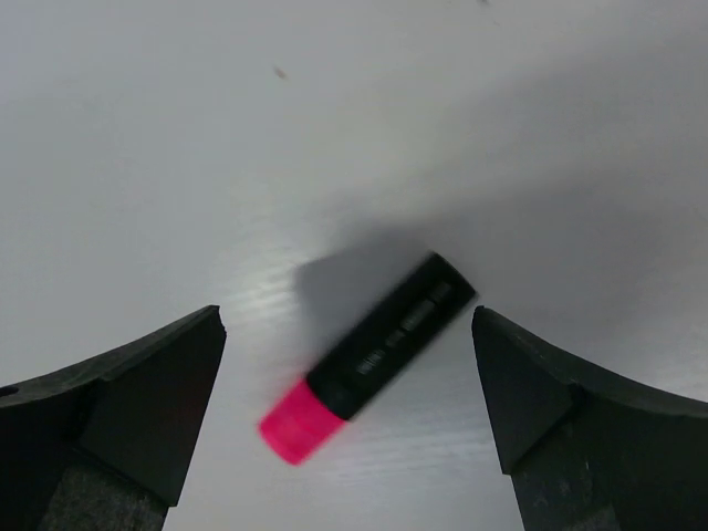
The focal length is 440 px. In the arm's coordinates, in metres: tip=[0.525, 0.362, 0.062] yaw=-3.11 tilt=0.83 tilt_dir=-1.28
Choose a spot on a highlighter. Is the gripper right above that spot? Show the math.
Highlighter: pixel (371, 355)
Going straight down, the gripper lands at: (369, 303)
Error right in the image ≈ 0.003 m
Error up in the image ≈ -0.018 m
Image right, in the arm's axes = (cos(yaw), sin(yaw)) = (cos(-3.11), sin(-3.11)) = (-1.000, -0.032)
Image up, in the arm's axes = (-sin(yaw), cos(yaw)) = (0.032, -1.000)
Move = error right × image right + error up × image up = 0.003 × (-1.000, -0.032) + (-0.018) × (0.032, -1.000) = (-0.004, 0.018) m
Target = tip + move = (0.525, 0.362) + (-0.004, 0.018) = (0.521, 0.380) m
Length of the move = √((-0.004)² + 0.018²) = 0.018 m
Lined up (within 0.02 m)? 0.018 < 0.02, so yes
